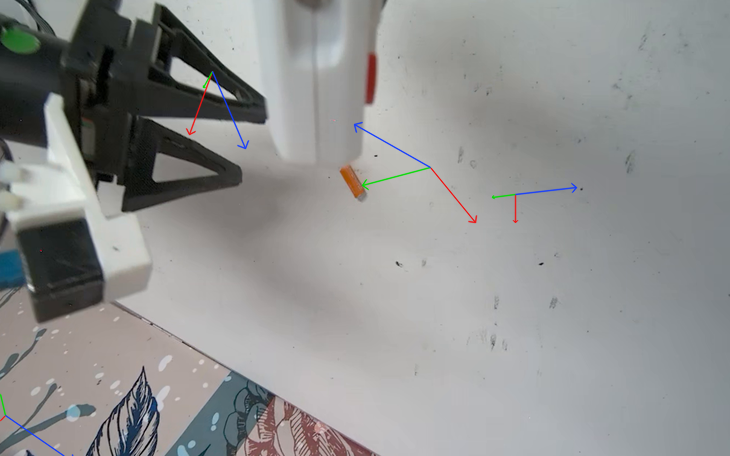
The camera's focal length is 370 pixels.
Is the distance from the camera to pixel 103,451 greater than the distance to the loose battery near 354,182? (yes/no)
yes
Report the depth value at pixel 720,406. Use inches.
10.8
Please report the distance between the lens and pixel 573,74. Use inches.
9.1
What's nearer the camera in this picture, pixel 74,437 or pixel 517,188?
pixel 517,188
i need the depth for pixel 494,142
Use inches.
10.4
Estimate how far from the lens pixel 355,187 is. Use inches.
12.6
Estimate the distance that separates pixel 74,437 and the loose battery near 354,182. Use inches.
21.1
